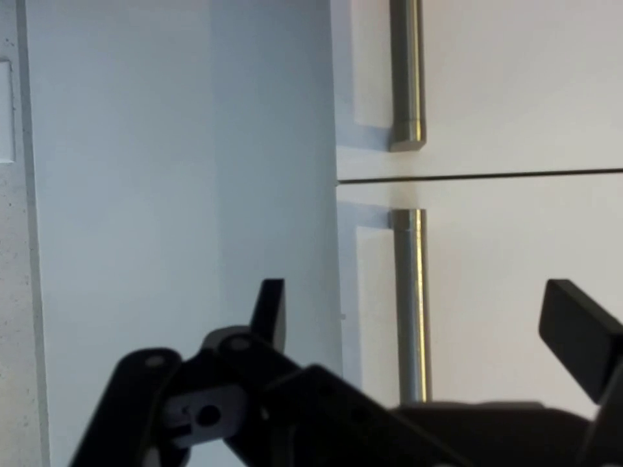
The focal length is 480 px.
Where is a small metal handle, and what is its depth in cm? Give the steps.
Position in the image: (407, 218)
Edges: (396, 306), (428, 305)
Size in pixels = √((428 - 396)² + (306 - 305)²) = 32 px
Actual size ≈ 1.5 cm
Distance from the camera = focal length × actual size / size in pixels = 480 × 1.5 / 32 = 22.5 cm
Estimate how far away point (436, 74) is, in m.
0.258
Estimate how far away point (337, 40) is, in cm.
26.2
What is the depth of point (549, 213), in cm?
25.9
